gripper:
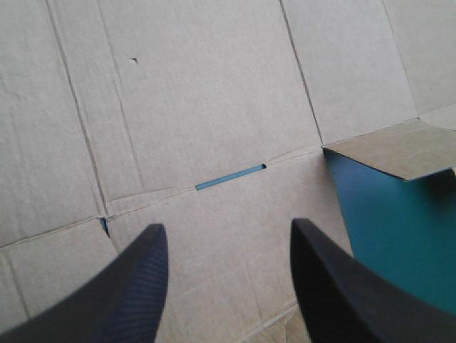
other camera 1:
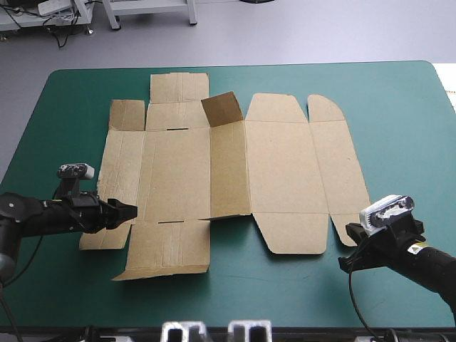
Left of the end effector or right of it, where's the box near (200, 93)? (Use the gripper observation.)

left

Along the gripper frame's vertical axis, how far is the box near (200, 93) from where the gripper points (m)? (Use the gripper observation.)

0.023 m up

